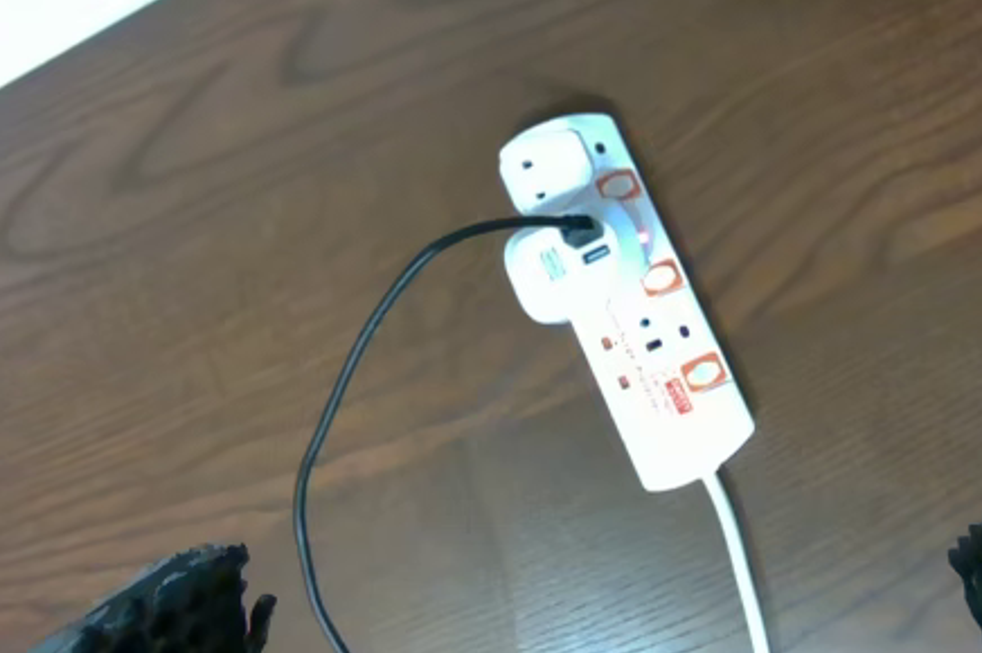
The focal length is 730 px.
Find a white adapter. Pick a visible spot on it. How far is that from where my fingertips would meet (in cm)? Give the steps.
Where the fingertips would meet: at (577, 584), depth ≈ 9.5 cm
White adapter: at (597, 278), depth ≈ 36.2 cm
Ahead = object depth - fingertip depth = 36.2 - 9.5 = 26.7 cm
Right of the fingertips ≈ 1.0 cm
Down from the fingertips ≈ -5.3 cm
Distance = √(ahead² + right² + down²) = √(26.7² + 1.0² + (-5.3)²) = 27.2 cm
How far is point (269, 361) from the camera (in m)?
0.45
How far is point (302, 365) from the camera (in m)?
0.45
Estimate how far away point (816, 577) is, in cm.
38.6
